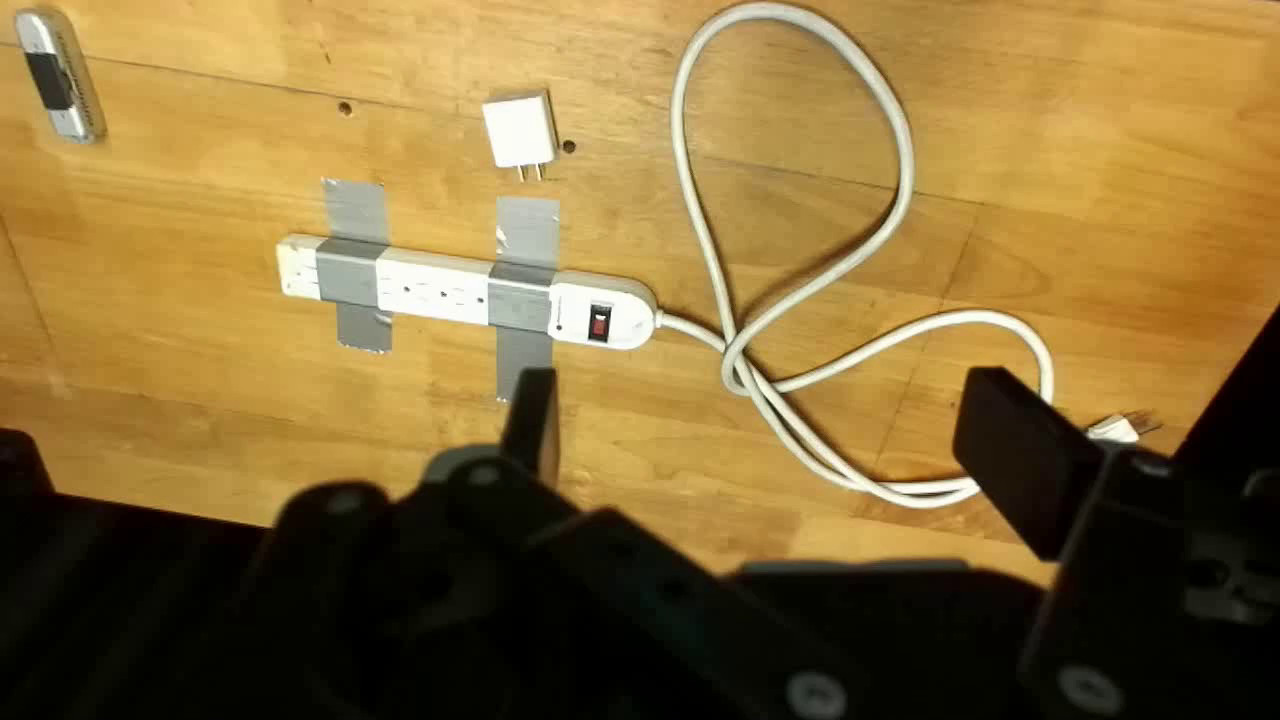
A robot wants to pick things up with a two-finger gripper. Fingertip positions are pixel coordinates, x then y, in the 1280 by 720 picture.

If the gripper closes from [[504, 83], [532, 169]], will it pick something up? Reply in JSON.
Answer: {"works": true}

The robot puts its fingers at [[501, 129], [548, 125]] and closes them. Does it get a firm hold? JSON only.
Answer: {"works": false, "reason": "too_narrow"}

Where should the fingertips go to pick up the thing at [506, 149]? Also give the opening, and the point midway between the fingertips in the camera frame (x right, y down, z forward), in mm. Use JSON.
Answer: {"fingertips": [[481, 132], [569, 122]], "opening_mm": 64, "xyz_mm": [-82, -165, 512]}

